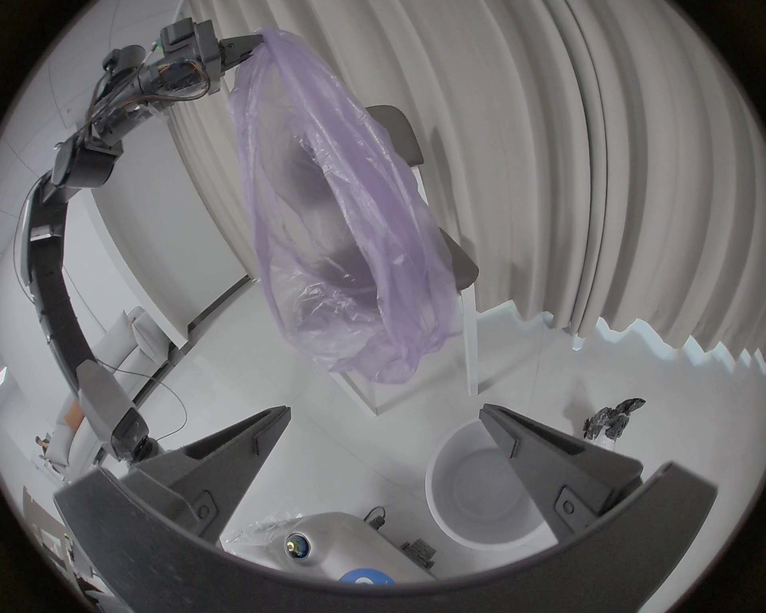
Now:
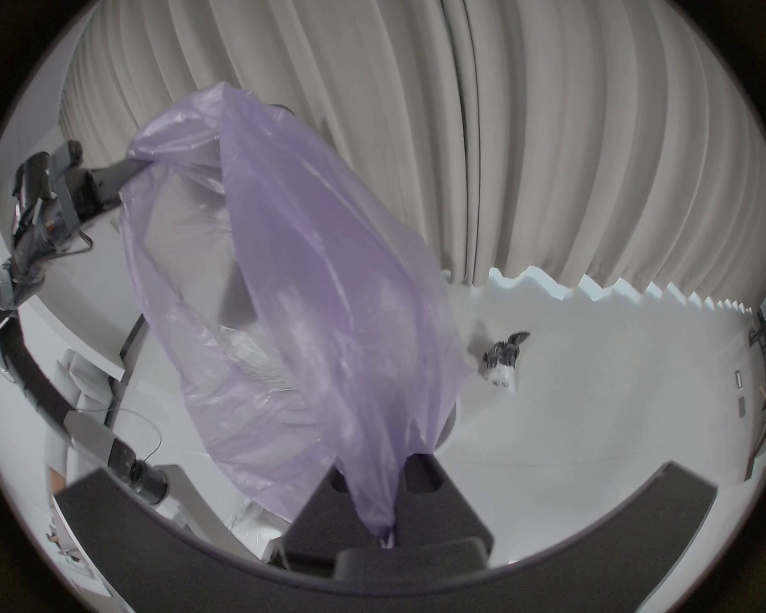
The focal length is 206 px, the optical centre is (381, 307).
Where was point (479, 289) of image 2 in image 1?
[582, 340]
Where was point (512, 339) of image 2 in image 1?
[625, 406]
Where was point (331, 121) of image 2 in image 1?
[444, 131]
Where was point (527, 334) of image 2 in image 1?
[642, 402]
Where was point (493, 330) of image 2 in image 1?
[594, 392]
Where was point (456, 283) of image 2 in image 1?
[557, 329]
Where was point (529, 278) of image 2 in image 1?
[635, 333]
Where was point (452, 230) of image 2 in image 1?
[565, 266]
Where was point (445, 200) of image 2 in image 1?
[561, 231]
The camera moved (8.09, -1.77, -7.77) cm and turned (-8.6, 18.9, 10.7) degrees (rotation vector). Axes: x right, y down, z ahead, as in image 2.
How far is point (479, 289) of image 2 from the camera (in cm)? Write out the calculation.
In image 1: (582, 340)
Lens distortion: too large to triangulate
Depth by eye ~ 81.8 cm
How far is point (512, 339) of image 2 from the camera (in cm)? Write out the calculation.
In image 1: (625, 406)
Lens distortion: too large to triangulate
Depth by eye ~ 49.8 cm
